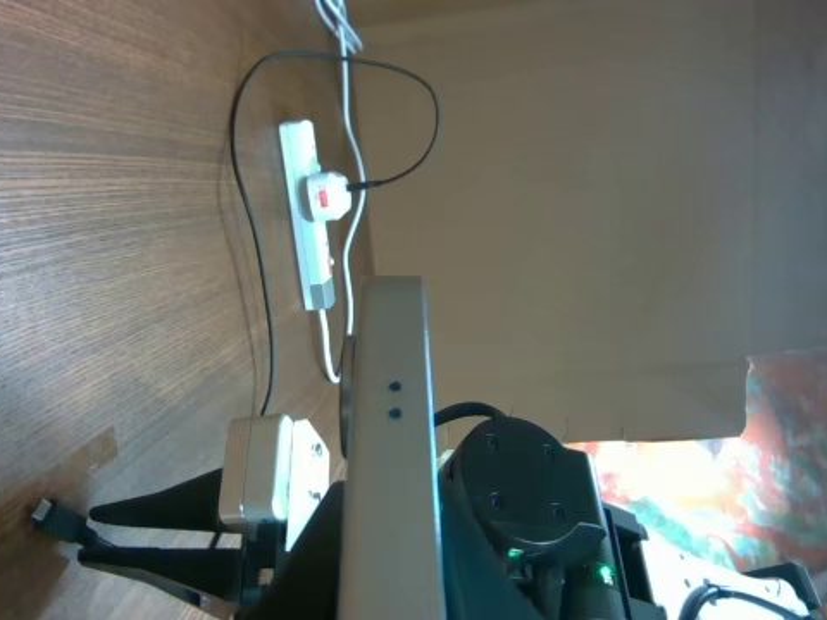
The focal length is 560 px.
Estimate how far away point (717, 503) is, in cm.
264.9
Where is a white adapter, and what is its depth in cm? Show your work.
Location: (317, 195)
Opposite edges: (308, 120), (334, 299)
Apparent span = sqrt((334 - 308)^2 + (299 - 120)^2) = 181 px
Physical span: about 19.5 cm
Distance = focal length * physical span / apparent span = 560 * 19.5 / 181 = 60.3 cm
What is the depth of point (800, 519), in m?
2.616
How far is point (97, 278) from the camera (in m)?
0.288
